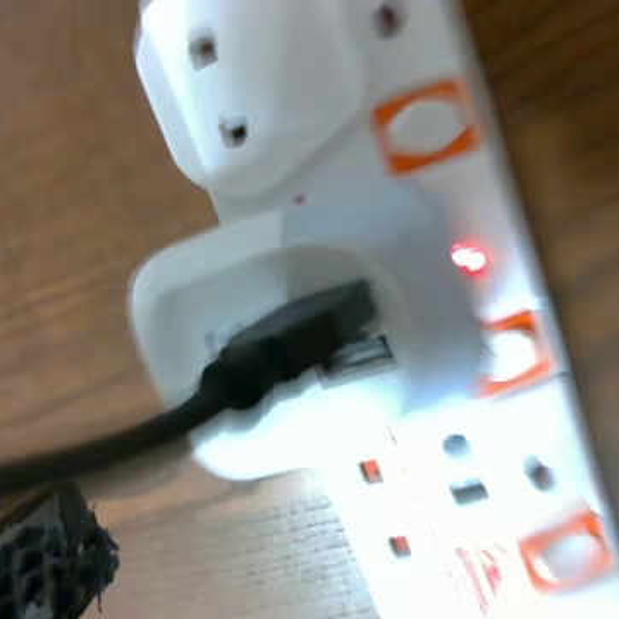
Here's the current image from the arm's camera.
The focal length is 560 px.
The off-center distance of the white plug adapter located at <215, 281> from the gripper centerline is 1.0 in to the left.
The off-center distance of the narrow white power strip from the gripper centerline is 1.3 in to the right.
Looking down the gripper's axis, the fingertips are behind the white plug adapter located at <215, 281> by 1.0 in.
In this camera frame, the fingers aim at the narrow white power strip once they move down.
